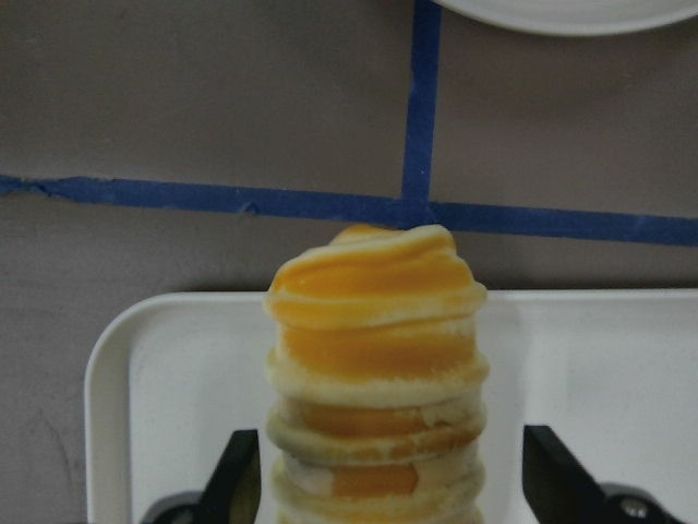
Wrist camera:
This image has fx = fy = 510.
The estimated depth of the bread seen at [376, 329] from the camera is 5.3 in.
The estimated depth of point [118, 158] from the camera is 7.5 in.
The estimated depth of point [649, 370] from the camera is 7.2 in.
